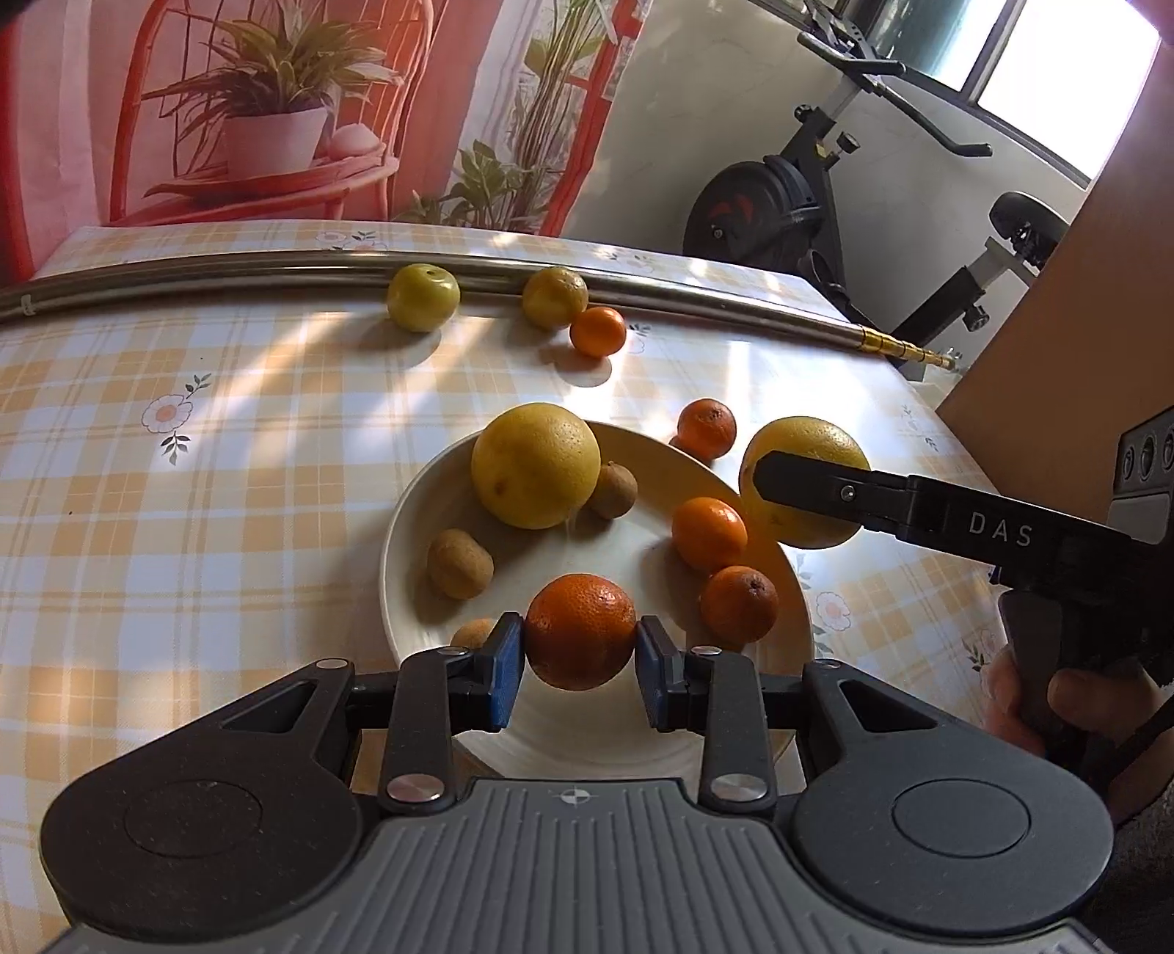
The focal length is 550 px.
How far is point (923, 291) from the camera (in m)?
1.111
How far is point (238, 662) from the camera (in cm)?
17.6
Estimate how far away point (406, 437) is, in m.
0.278
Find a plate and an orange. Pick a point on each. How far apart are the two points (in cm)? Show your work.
Plate: pixel (410, 558), depth ~ 21.2 cm
Orange: pixel (581, 628), depth ~ 13.3 cm
Offset across the image ~ 6.8 cm
Depth offset = 21.2 - 13.3 = 7.9 cm
Distance = sqrt(offset across the image**2 + depth offset**2) = sqrt(6.8**2 + 7.9**2) = 10.4 cm
